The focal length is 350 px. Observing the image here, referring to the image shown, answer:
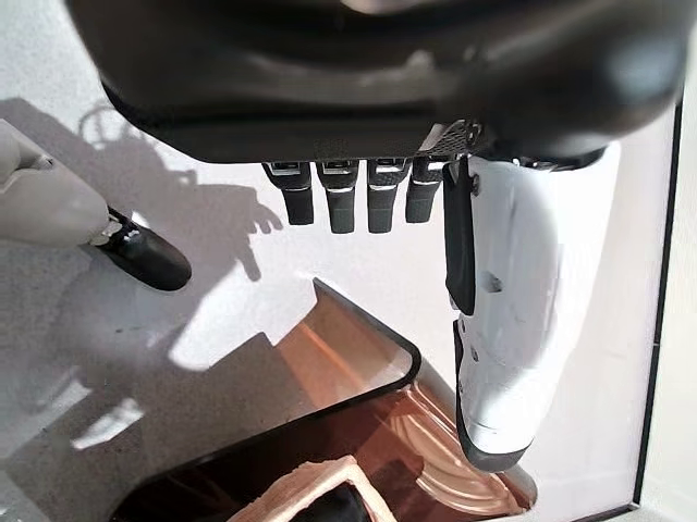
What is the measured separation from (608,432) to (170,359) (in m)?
1.300

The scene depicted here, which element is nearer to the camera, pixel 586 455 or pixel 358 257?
pixel 358 257

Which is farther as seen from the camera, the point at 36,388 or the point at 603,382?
the point at 603,382

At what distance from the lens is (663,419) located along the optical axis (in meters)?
1.164

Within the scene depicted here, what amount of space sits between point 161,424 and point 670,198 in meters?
1.571

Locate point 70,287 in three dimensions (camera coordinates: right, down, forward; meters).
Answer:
(-0.367, 0.040, 0.452)

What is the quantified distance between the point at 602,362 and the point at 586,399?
0.413 feet

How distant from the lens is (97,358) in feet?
1.542

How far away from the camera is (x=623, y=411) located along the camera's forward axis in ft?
3.810

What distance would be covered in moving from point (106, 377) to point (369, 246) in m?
0.436

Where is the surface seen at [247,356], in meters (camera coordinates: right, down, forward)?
(-0.175, 0.159, 0.561)

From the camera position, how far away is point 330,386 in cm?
62.9

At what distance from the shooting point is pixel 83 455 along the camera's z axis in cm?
46.8

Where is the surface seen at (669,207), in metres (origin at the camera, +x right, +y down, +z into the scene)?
(1.054, -0.166, 1.198)

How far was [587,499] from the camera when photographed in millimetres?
1094

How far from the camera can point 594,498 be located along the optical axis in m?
1.113

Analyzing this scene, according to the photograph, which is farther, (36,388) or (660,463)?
(660,463)

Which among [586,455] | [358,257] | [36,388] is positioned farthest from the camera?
[586,455]

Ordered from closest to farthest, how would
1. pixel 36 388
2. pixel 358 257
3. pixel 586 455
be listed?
pixel 36 388
pixel 358 257
pixel 586 455

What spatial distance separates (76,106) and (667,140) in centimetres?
155.8

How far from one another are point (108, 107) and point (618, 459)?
5.341 ft

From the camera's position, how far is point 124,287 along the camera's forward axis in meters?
0.479

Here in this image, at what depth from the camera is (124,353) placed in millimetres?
484
